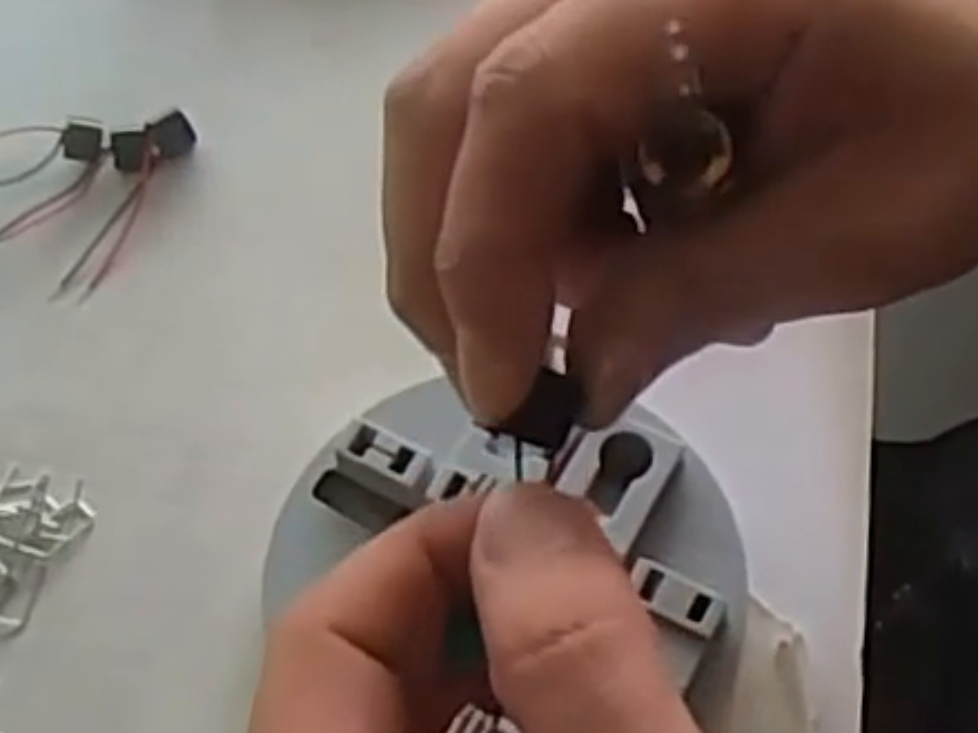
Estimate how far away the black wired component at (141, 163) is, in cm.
36.1
